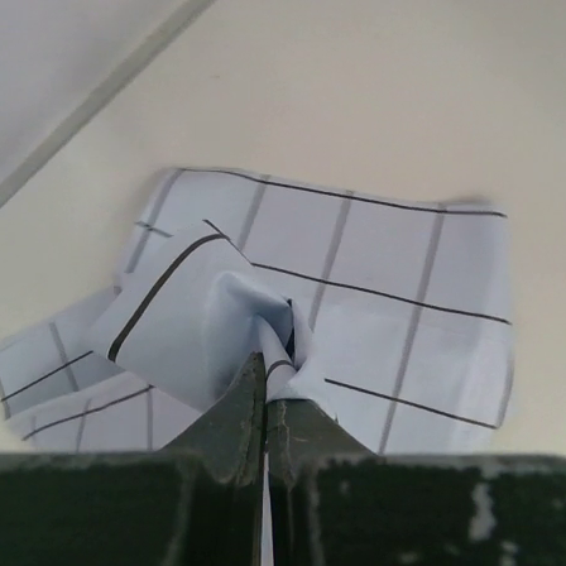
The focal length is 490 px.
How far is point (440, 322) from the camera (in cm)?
40.8
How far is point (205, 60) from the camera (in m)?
0.49
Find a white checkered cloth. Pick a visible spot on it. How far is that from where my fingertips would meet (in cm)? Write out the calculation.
Where the fingertips would meet: pixel (266, 365), depth ≈ 14.9 cm
White checkered cloth: pixel (398, 284), depth ≈ 41.5 cm
Ahead = object depth - fingertip depth = 41.5 - 14.9 = 26.6 cm
Right of the fingertips ≈ 10.7 cm
Down from the fingertips ≈ -3.5 cm
Distance = sqrt(ahead^2 + right^2 + down^2) = sqrt(26.6^2 + 10.7^2 + (-3.5)^2) = 28.9 cm
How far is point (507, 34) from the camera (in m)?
0.42
